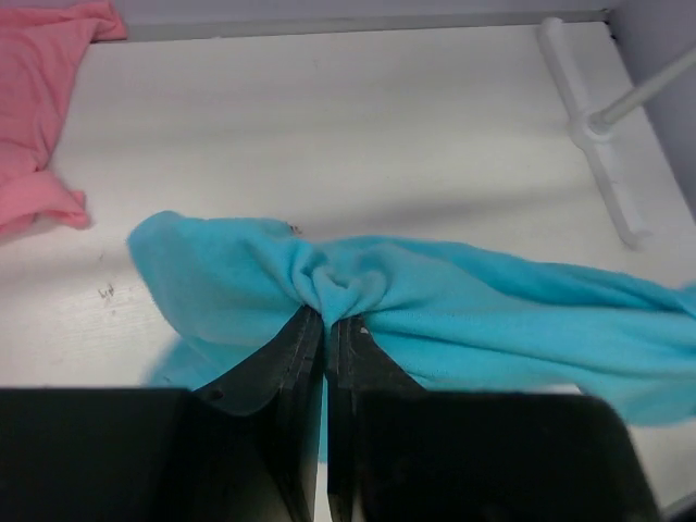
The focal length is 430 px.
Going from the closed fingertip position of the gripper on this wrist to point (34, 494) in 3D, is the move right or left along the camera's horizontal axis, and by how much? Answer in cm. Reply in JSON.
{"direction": "left", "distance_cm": 1.6}

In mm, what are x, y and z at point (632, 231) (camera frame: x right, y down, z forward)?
(403, -51, 588)

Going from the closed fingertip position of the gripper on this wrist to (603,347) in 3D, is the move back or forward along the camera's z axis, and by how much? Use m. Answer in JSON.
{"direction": "forward", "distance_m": 0.029}

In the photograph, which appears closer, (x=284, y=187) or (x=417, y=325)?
(x=417, y=325)

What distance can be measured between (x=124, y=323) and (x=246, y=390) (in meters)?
0.394

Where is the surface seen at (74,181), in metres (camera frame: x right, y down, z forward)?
(-0.278, -0.089, 0.434)

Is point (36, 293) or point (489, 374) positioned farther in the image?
point (36, 293)

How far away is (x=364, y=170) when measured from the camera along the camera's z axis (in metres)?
0.526

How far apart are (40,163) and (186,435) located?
1.599 ft

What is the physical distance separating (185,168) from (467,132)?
37.0 centimetres

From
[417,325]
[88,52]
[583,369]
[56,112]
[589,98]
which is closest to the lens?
[417,325]

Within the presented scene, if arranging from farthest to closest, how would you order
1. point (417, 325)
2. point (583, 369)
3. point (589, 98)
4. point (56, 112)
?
point (589, 98) > point (56, 112) > point (583, 369) > point (417, 325)

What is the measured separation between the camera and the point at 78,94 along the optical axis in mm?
458

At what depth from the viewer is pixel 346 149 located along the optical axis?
526 mm

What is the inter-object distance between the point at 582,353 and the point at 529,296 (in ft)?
0.108

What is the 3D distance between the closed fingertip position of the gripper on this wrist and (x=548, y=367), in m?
0.096

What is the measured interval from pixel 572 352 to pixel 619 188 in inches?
21.36

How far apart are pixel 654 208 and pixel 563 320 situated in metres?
0.605

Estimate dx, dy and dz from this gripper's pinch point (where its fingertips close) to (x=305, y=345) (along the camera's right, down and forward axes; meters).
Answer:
(-0.004, 0.003, -0.042)

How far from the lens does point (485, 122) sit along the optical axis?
59.3 cm

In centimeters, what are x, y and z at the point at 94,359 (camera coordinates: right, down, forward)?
(-23.7, 8.7, 39.9)

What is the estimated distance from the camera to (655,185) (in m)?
0.649

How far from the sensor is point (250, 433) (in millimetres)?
53

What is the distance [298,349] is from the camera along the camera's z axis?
0.101m

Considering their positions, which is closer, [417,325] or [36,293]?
[417,325]

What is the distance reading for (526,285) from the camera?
0.194 meters

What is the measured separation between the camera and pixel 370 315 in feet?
0.490
